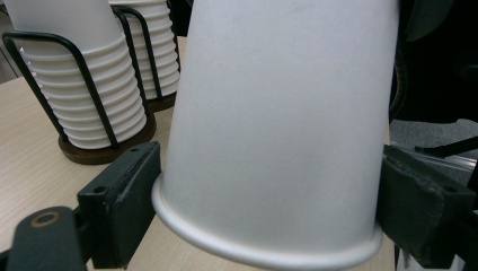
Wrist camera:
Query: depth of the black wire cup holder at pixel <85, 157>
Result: 24.9cm
